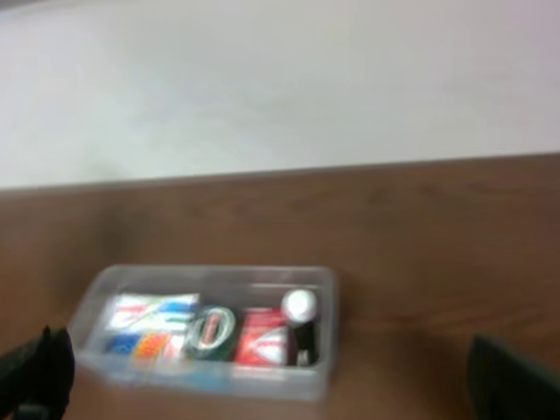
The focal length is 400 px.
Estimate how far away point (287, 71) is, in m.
0.628
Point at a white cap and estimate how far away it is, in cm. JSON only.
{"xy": [300, 305], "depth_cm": 42.2}
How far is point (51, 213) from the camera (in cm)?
83.6
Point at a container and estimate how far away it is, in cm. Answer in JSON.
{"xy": [240, 287], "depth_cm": 51.7}
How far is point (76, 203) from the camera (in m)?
0.843
